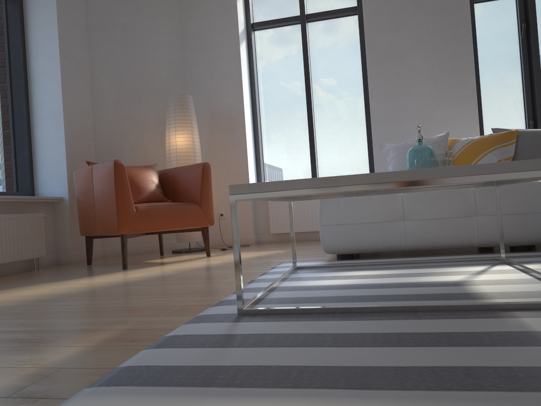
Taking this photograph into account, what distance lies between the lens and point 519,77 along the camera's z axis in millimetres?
4817

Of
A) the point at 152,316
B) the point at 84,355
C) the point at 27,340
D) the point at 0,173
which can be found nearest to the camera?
the point at 84,355

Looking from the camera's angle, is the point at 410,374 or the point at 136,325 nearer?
the point at 410,374

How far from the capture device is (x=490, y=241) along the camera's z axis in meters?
2.75

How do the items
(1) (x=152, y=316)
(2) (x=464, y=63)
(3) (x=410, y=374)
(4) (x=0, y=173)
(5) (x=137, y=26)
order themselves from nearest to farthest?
(3) (x=410, y=374) < (1) (x=152, y=316) < (4) (x=0, y=173) < (2) (x=464, y=63) < (5) (x=137, y=26)

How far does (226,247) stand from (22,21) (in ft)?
9.28

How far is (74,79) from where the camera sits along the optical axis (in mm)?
4349

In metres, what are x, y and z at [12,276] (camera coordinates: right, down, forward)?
(-1.88, 0.54, 3.43)

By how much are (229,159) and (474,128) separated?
2.46 meters

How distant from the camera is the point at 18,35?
418 centimetres

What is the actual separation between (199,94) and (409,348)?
14.5 ft

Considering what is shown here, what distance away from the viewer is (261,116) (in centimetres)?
541

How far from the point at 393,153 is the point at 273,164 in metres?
1.98

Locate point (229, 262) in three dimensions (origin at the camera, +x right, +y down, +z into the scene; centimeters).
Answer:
(-30, 43, 336)

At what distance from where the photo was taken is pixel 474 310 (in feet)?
4.57

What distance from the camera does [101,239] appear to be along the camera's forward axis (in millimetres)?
4574

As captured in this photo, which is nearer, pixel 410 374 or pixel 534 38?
pixel 410 374

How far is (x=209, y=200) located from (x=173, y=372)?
9.56ft

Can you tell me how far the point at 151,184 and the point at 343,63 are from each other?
8.65 feet

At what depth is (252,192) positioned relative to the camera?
154 cm

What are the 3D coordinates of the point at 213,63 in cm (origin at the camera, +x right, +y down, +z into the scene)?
(-61, -151, 505)

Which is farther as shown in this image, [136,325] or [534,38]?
[534,38]

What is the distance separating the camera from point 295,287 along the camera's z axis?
2.01 metres
